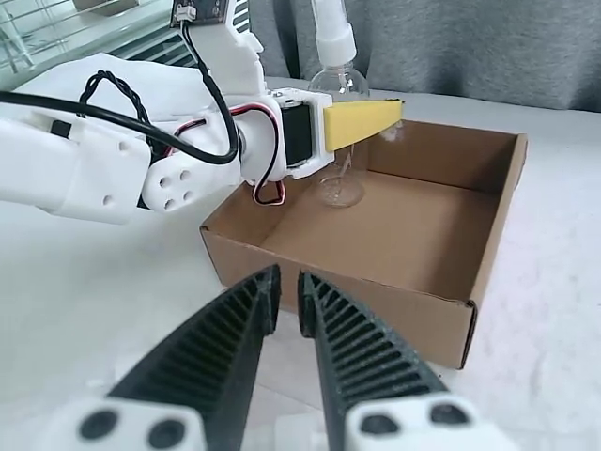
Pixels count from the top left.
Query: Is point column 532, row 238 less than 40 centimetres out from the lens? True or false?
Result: true
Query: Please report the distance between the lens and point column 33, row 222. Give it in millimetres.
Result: 366
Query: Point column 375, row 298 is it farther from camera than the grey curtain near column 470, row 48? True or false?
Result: false
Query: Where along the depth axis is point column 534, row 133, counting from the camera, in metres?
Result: 0.405
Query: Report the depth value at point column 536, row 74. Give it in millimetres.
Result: 415
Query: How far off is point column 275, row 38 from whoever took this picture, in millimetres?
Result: 537
